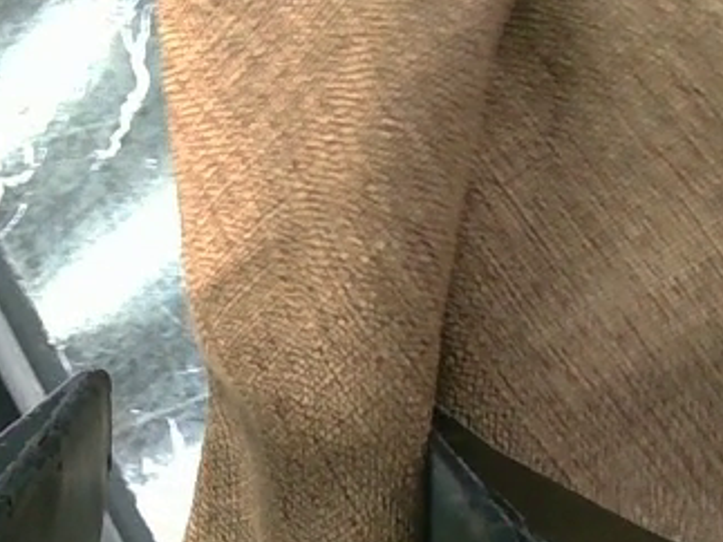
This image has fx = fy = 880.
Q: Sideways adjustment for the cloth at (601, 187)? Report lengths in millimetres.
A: right: 50mm
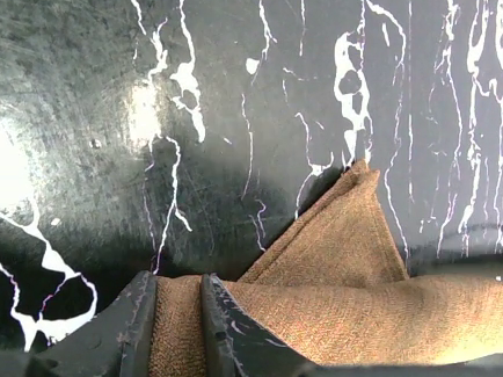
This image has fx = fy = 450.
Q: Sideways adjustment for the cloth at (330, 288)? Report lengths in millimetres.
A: right: 58mm
